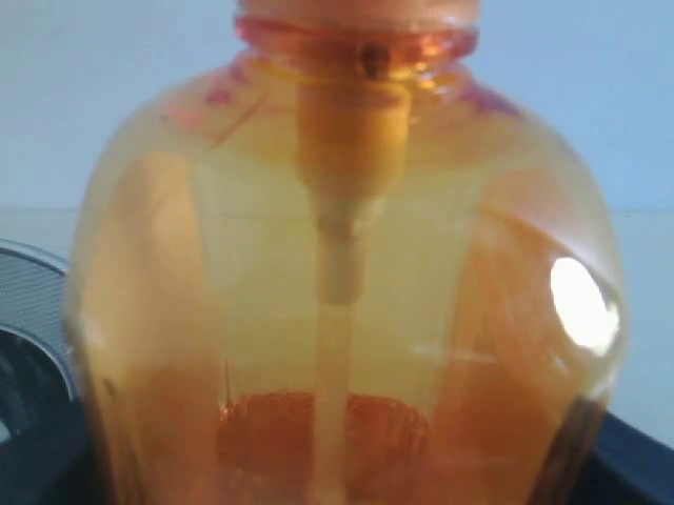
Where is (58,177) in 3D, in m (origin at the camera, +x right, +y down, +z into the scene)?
(-0.234, -0.044, 0.443)

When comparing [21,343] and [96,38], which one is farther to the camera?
[96,38]

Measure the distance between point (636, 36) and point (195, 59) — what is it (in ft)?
1.178

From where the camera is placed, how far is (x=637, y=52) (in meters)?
0.439

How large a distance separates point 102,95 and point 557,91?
379 mm

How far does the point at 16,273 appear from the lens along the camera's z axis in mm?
251

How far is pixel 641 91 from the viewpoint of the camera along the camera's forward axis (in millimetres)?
465

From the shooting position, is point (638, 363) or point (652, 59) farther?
point (652, 59)

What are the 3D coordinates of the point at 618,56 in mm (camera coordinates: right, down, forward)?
(238, -145, 440)

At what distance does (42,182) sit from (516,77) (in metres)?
0.411

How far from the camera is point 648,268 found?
429 mm

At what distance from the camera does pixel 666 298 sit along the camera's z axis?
1.293ft

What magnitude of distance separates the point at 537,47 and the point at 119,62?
13.07 inches

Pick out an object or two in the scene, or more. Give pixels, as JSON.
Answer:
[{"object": "bottle", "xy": [337, 317]}]

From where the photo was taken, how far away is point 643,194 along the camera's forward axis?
530mm

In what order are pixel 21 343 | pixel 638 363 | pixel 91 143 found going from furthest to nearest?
pixel 91 143
pixel 638 363
pixel 21 343

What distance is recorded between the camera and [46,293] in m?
0.246

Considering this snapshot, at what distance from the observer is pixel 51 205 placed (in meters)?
0.455
